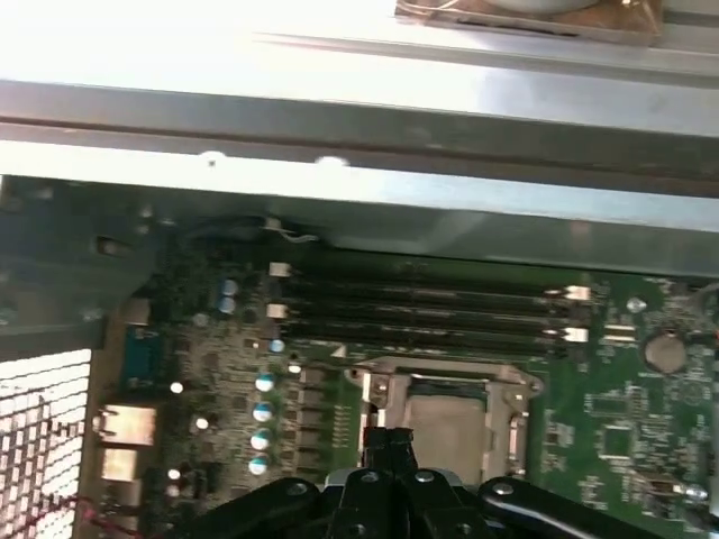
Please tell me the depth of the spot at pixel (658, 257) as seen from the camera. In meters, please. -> 0.191 m
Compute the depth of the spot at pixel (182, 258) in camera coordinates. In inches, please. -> 9.2 in
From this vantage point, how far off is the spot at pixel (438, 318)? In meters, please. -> 0.232 m
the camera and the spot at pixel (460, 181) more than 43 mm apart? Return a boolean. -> true
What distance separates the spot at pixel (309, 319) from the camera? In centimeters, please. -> 23.1 cm
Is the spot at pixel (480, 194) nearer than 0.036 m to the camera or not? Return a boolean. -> false
